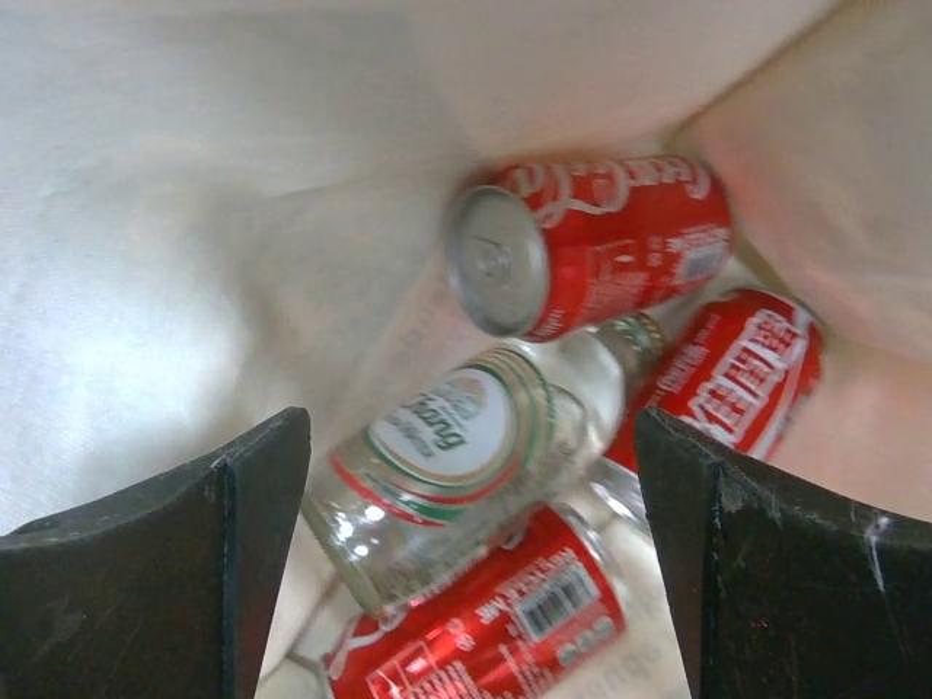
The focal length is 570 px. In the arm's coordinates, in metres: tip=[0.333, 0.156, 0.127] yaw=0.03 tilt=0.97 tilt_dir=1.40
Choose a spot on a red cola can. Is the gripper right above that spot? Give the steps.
Red cola can: pixel (535, 610)
Going straight down, the gripper lands at: (424, 409)
Error right in the picture: about 0.040 m
Error up in the picture: about -0.074 m
Picture right, in the arm's axes = (cos(yaw), sin(yaw)) = (cos(0.03), sin(0.03)) = (1.000, 0.030)
Picture up, in the arm's axes = (-sin(yaw), cos(yaw)) = (-0.030, 1.000)
Move = error right * picture right + error up * picture up = 0.040 * (1.000, 0.030) + (-0.074) * (-0.030, 1.000) = (0.042, -0.073) m
Target = tip + move = (0.333, 0.156) + (0.042, -0.073) = (0.375, 0.083) m
Length of the move = sqrt(0.042^2 + (-0.073)^2) = 0.084 m
Lined up (within 0.02 m)? 0.084 >= 0.02, so no
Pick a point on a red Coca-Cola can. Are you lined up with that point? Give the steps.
Red Coca-Cola can: pixel (561, 248)
Going straight down, the gripper lands at: (424, 409)
Error right in the picture: about 0.038 m
Error up in the picture: about 0.053 m
Picture right, in the arm's axes = (cos(yaw), sin(yaw)) = (cos(0.03), sin(0.03)) = (1.000, 0.030)
Picture up, in the arm's axes = (-sin(yaw), cos(yaw)) = (-0.030, 1.000)
Move = error right * picture right + error up * picture up = 0.038 * (1.000, 0.030) + 0.053 * (-0.030, 1.000) = (0.036, 0.054) m
Target = tip + move = (0.333, 0.156) + (0.036, 0.054) = (0.369, 0.210) m
Length of the move = sqrt(0.036^2 + 0.054^2) = 0.065 m
Lined up (within 0.02 m)? 0.065 >= 0.02, so no
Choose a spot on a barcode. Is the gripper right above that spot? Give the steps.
Barcode: pixel (571, 590)
Going straight down, the gripper lands at: (424, 409)
Error right in the picture: about 0.054 m
Error up in the picture: about -0.068 m
Picture right, in the arm's axes = (cos(yaw), sin(yaw)) = (cos(0.03), sin(0.03)) = (1.000, 0.030)
Picture up, in the arm's axes = (-sin(yaw), cos(yaw)) = (-0.030, 1.000)
Move = error right * picture right + error up * picture up = 0.054 * (1.000, 0.030) + (-0.068) * (-0.030, 1.000) = (0.056, -0.066) m
Target = tip + move = (0.333, 0.156) + (0.056, -0.066) = (0.389, 0.090) m
Length of the move = sqrt(0.056^2 + (-0.066)^2) = 0.087 m
Lined up (within 0.02 m)? 0.087 >= 0.02, so no
